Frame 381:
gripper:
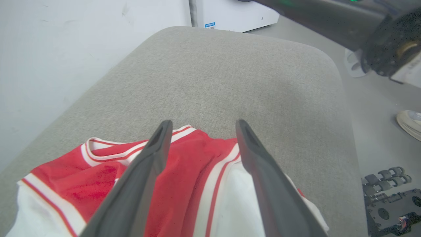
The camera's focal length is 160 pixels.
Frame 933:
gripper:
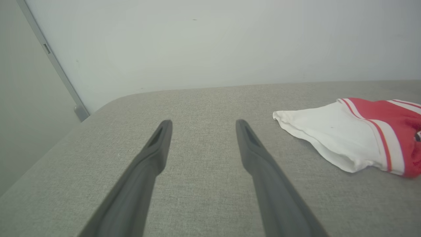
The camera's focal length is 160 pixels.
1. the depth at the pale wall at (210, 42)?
548 mm
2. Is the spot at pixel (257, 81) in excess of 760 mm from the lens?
no
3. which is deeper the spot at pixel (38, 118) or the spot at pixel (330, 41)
the spot at pixel (38, 118)
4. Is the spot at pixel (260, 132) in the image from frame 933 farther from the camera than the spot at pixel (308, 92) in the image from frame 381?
no
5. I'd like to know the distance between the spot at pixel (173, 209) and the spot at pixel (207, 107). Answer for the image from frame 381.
173 mm
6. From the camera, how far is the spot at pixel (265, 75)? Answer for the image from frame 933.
588 mm
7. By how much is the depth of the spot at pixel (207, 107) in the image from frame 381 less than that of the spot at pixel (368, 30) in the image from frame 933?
200 mm
